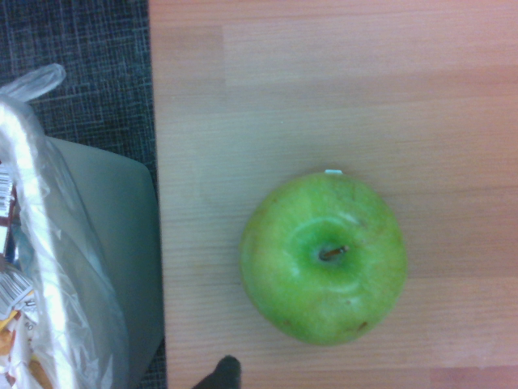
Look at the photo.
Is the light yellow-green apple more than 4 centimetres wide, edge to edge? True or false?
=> true
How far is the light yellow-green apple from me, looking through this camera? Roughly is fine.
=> 19 centimetres
